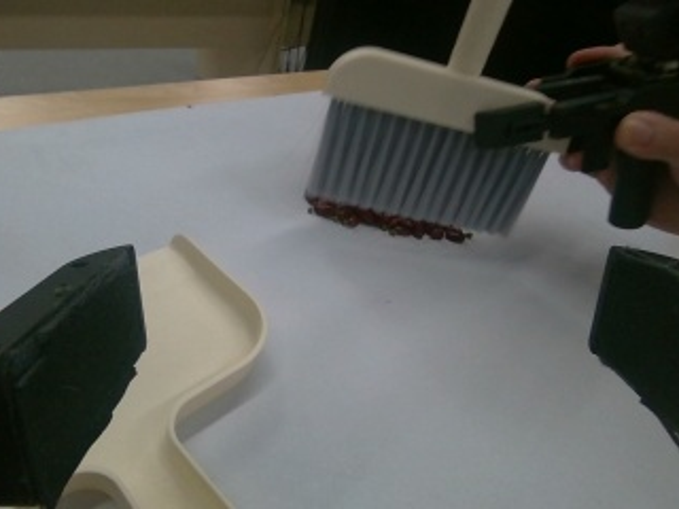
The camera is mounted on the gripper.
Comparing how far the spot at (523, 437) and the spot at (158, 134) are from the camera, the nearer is the spot at (523, 437).
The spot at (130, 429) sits 18.5 centimeters from the camera.
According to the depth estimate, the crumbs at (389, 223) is 35.6 centimeters from the camera.
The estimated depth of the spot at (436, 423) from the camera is 22.9 centimeters.
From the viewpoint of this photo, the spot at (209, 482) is 16.6 centimeters away.
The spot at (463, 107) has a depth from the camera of 28.1 centimeters.
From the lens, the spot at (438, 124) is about 28.4 centimeters away.
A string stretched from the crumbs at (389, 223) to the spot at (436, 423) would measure 16.6 centimeters.
